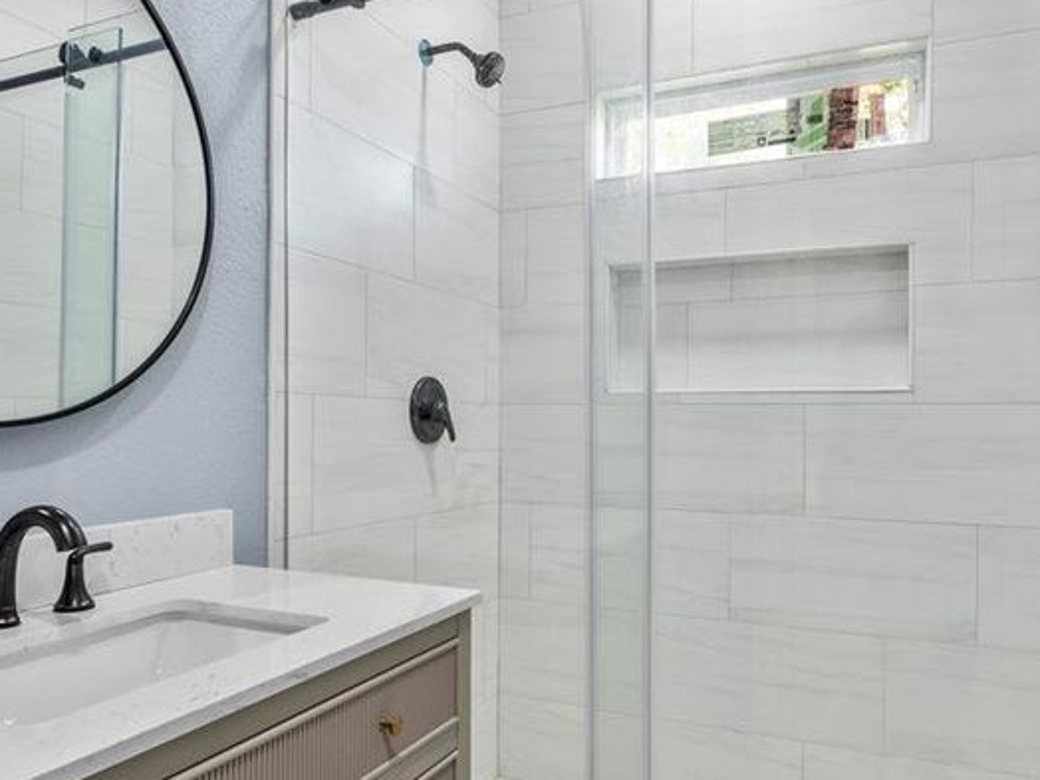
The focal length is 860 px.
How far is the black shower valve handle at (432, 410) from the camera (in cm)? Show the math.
Edges: (421, 376), (437, 443)
Actual span: about 16.0 cm
Span in pixels = sqrt((437 - 421)^2 + (443 - 376)^2) = 69 px
Depth = focal length * actual span / span in pixels = 860 * 16.0 / 69 = 199.4 cm
